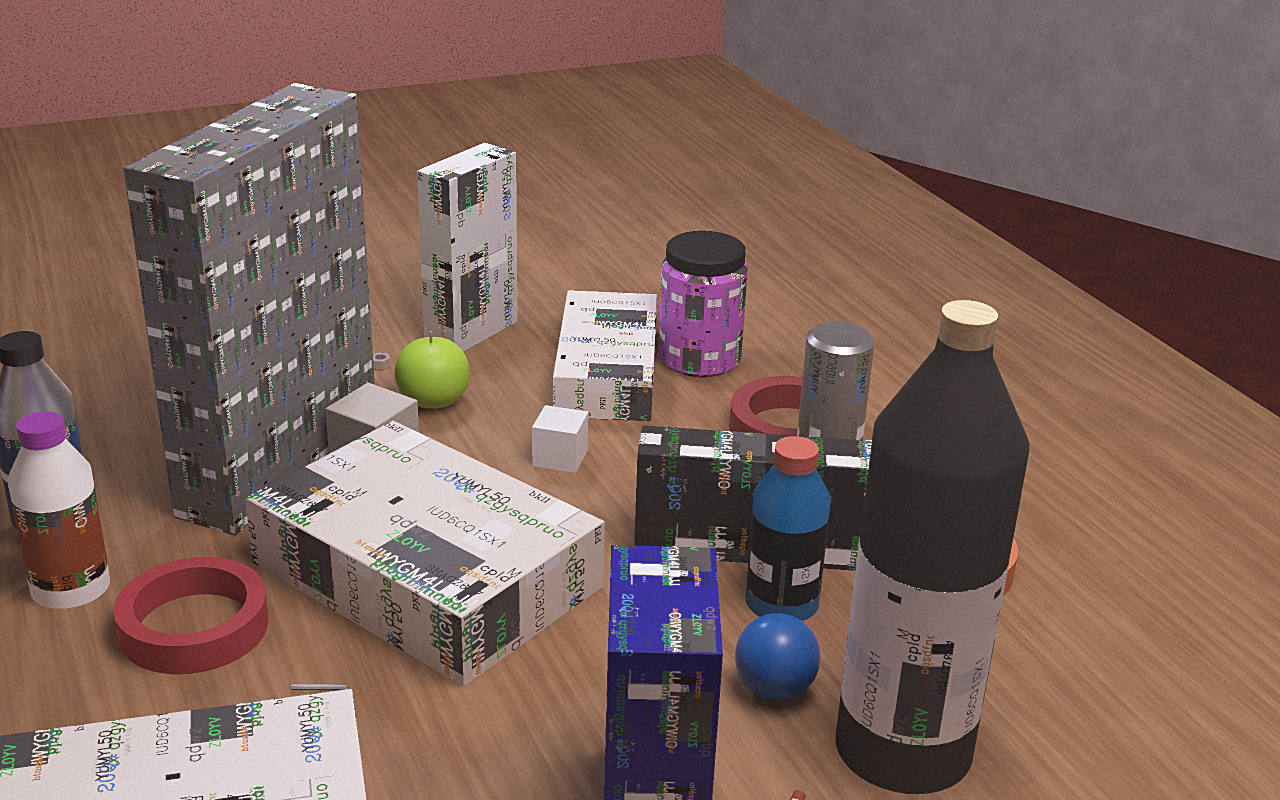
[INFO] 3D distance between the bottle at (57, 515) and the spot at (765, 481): 48.5 cm
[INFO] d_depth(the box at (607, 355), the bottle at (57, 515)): 30.5 cm
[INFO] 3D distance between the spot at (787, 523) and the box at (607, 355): 34.9 cm
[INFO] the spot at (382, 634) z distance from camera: 106.6 cm
